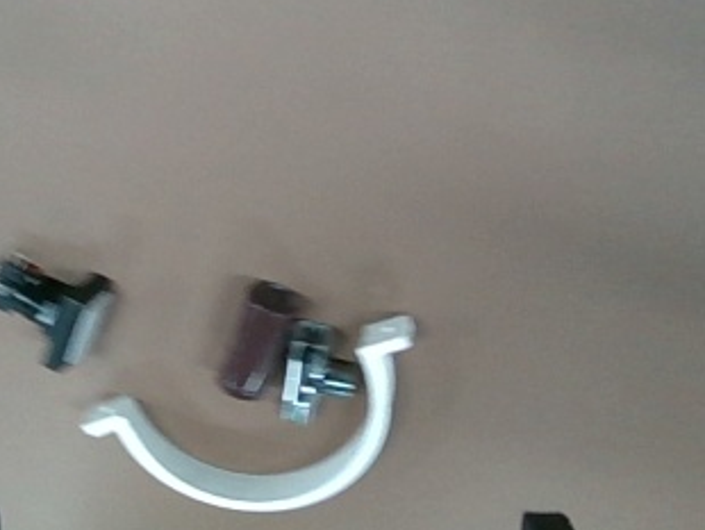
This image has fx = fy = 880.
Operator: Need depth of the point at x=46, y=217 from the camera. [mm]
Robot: About 474 mm.
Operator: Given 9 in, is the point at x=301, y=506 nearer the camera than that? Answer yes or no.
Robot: No.
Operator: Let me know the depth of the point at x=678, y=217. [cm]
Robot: About 44.7 cm.
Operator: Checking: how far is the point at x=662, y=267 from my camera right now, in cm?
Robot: About 46.0 cm.
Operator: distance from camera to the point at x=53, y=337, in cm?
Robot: About 47.5 cm.
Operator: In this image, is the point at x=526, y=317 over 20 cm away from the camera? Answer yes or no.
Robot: Yes.
